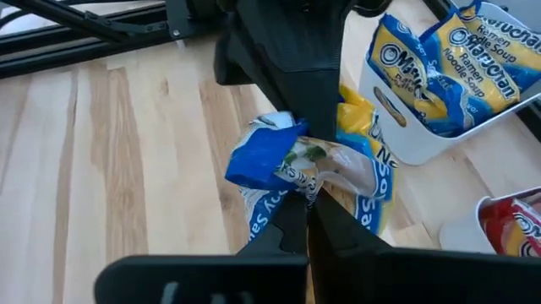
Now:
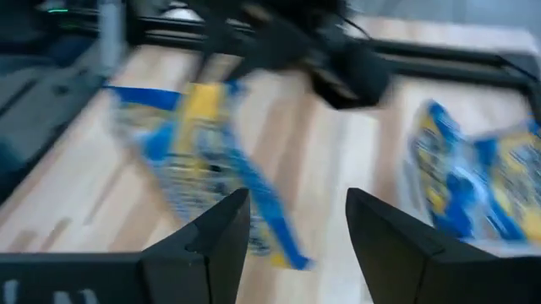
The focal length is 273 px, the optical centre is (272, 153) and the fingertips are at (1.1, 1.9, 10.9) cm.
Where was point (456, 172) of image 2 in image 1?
[433, 74]
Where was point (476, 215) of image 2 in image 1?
[463, 106]
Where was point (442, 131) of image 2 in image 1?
[403, 40]
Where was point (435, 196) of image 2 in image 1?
[424, 104]
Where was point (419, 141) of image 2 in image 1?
[385, 59]
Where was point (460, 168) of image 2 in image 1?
[431, 69]
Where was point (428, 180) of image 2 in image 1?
[407, 93]
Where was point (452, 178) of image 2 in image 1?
[433, 81]
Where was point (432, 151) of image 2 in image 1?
[402, 64]
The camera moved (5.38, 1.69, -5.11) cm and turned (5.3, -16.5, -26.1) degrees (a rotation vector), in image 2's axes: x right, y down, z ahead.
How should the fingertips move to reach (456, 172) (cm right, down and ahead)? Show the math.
In image 1: (433, 74)
Lens distortion: small
Without the rotation = (433, 74) rotated by (-5.3, 16.5, 26.1) degrees = (580, 202)
Disparity in x = 580 − 456 = 124 px
Pixels from centre = 580 − 272 = 308 px
Depth = (focal length × move right − pixels from centre × move ahead) / disparity = (273 × 5.38 − 308 × (-5.11)) / 124 = (1468.74 − (-1573.88)) / 124 = 3042.62 / 124 = 24.5 cm
Right of the camera = (x − centre x) × depth / focal length = (456 − 272) × 24.5 / 273 = 16.5 cm
Down from the camera = (y − centre y) × depth / focal length = (172 − 153) × 24.5 / 273 = 1.7 cm
From the fingertips = (right, down, depth) − fingertips = (16.5, 1.7, 24.5) − (1.1, 1.9, 10.9) = (15.4, -0.2, 13.6) cm
Between the fingers? no
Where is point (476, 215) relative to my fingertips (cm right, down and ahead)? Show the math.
In image 1: (463, 106)
Lens distortion: small
Without the rotation = (463, 106) rotated by (-5.3, 16.5, 26.1) degrees = (609, 259)
Disparity in x = 609 − 476 = 133 px
Pixels from centre = 609 − 272 = 337 px
Depth = (focal length × move right − pixels from centre × move ahead) / disparity = (273 × 5.38 − 337 × (-5.11)) / 133 = (1468.74 − (-1722.07)) / 133 = 3190.81 / 133 = 24.0 cm
Right of the camera ≈ 18.1 cm
Down from the camera ≈ 5.6 cm
From the fingertips = (right, down, depth) − fingertips = (18.1, 5.6, 24.0) − (1.1, 1.9, 10.9) = (17.0, 3.7, 13.1) cm
Between the fingers? no
